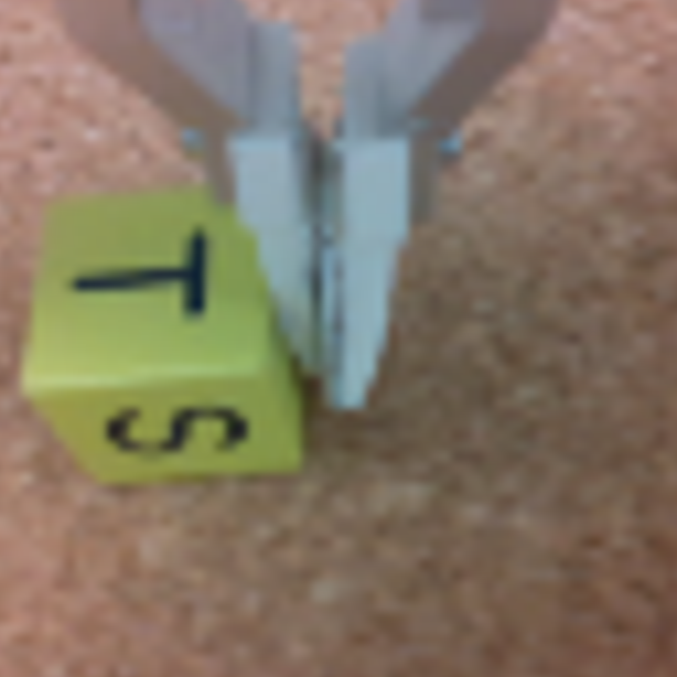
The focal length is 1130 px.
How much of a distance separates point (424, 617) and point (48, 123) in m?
0.13

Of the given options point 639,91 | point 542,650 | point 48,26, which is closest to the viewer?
point 542,650

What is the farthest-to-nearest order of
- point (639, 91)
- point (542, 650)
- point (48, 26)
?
point (48, 26)
point (639, 91)
point (542, 650)

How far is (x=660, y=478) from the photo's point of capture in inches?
6.97

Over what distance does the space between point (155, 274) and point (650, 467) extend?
0.11 metres

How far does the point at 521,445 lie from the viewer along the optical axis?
183 millimetres

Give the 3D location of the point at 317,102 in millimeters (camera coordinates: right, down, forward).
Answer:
(-4, -47, 226)

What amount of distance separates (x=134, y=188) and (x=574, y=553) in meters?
0.11

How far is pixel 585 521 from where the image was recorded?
0.575 ft

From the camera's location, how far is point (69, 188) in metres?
0.22

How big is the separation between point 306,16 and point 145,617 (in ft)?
0.42

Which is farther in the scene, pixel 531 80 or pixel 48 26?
pixel 48 26

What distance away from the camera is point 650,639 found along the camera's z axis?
16.5 cm

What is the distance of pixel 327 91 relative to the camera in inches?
8.94

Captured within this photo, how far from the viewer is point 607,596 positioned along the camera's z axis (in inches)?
6.65

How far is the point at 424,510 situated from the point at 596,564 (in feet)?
0.09

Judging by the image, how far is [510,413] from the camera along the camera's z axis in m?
0.19

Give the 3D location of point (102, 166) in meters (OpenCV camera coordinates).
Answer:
(-0.047, -0.034, 0.225)

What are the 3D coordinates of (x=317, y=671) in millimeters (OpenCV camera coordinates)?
(-3, 50, 170)

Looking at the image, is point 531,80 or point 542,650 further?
point 531,80

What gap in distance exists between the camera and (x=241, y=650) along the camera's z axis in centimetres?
17.3

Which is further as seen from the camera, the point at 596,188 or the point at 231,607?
the point at 596,188

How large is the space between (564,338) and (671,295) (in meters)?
0.02
